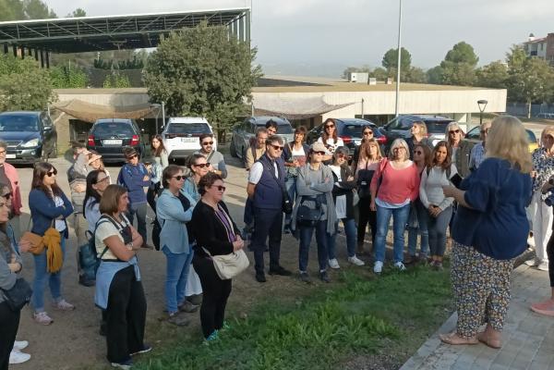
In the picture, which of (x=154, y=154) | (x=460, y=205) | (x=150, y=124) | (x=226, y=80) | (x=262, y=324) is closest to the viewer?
(x=460, y=205)

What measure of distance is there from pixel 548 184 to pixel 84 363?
197 inches

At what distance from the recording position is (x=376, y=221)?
771cm

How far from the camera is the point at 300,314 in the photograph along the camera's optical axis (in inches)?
201

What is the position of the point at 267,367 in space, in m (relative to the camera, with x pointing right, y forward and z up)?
(-0.07, 4.00, -1.37)

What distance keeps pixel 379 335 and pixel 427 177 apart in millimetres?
2886

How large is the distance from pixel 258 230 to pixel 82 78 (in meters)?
39.1

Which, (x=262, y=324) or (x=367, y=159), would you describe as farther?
(x=367, y=159)

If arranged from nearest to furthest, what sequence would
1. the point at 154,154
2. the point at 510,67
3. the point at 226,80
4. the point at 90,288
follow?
the point at 90,288 < the point at 154,154 < the point at 226,80 < the point at 510,67

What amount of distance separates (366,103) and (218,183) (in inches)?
1057

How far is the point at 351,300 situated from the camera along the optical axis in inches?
229

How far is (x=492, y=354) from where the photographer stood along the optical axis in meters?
4.25

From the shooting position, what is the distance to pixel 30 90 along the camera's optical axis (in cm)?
2373

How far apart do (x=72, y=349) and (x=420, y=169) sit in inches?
185

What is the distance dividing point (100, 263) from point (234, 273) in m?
1.15

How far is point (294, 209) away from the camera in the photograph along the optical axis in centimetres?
684

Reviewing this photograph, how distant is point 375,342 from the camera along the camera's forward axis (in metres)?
4.48

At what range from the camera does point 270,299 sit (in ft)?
21.0

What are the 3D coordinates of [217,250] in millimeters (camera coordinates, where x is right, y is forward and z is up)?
(-518, 4648, -566)

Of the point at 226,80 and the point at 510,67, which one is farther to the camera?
the point at 510,67

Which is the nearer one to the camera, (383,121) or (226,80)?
(226,80)

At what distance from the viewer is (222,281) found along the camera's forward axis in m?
4.83

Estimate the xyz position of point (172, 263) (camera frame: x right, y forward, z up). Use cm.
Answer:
(-111, 567, -83)
